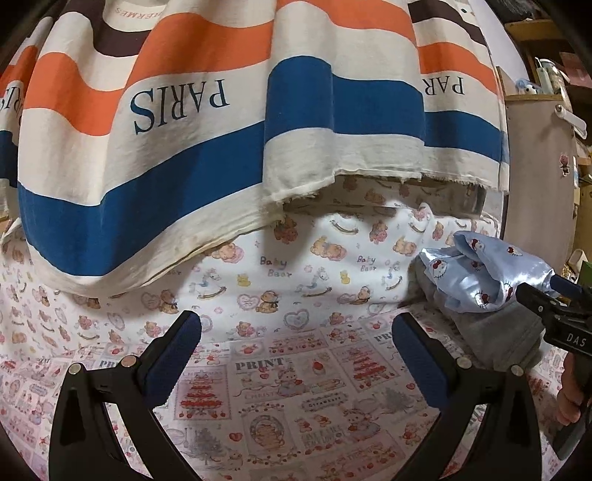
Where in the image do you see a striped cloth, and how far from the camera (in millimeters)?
[207, 148], 201 millimeters

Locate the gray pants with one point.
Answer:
(496, 337)

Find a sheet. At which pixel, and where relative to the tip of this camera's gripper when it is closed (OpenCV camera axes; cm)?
[281,377], offset (-1.2, 9.6, 7.2)

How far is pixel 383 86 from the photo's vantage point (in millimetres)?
176

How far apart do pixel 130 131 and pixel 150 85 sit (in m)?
0.039

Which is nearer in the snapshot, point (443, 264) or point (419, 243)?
point (443, 264)

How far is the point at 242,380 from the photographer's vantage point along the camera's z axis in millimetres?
194

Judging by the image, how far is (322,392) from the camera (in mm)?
184

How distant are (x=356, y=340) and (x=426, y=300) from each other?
173mm

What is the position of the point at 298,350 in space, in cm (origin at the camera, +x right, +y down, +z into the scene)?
(0.5, 11.9, 24.4)

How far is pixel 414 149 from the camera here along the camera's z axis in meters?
0.197

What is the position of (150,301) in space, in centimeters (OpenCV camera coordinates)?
(-18.2, 6.7, 23.9)

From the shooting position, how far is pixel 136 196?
0.473ft

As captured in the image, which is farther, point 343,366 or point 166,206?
point 343,366

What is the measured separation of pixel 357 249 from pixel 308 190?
160 mm

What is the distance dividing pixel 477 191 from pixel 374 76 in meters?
0.341

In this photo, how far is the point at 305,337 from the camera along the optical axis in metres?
0.267

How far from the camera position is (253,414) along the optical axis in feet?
0.511

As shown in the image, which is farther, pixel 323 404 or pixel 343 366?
pixel 343 366

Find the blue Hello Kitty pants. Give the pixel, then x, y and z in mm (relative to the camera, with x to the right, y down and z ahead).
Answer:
[477, 274], at (223, 32, 208)

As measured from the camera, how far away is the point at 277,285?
0.268 metres
